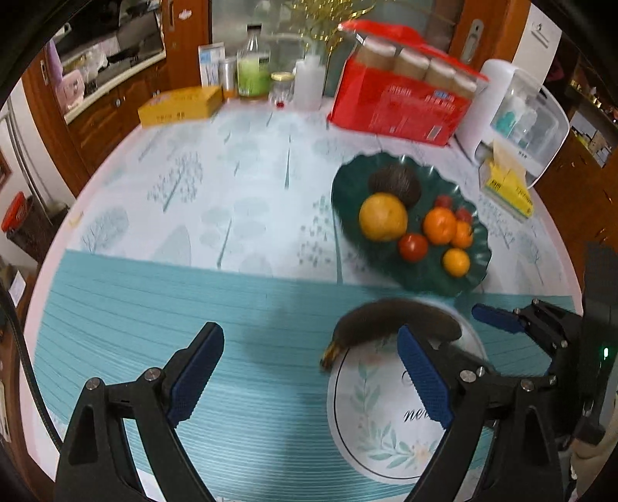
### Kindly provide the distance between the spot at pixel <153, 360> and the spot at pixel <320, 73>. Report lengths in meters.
0.541

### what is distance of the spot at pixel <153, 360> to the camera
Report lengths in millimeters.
180

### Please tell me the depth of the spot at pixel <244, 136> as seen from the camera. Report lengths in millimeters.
364

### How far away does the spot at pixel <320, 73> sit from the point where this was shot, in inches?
14.6

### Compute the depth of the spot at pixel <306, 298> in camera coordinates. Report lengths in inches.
9.1

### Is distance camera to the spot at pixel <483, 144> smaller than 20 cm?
No

